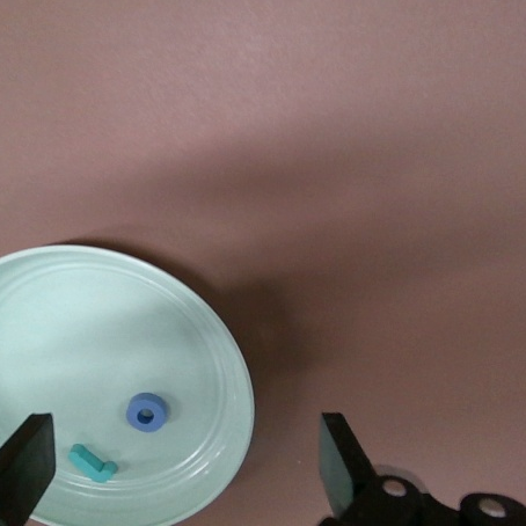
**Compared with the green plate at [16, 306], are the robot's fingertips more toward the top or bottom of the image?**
Bottom

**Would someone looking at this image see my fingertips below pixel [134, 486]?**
Nope

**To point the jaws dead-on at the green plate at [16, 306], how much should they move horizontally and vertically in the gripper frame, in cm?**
11.0cm to the left, then 2.1cm up

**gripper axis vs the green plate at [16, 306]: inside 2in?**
Nope

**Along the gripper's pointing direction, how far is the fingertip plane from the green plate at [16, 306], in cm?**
About 10.6cm

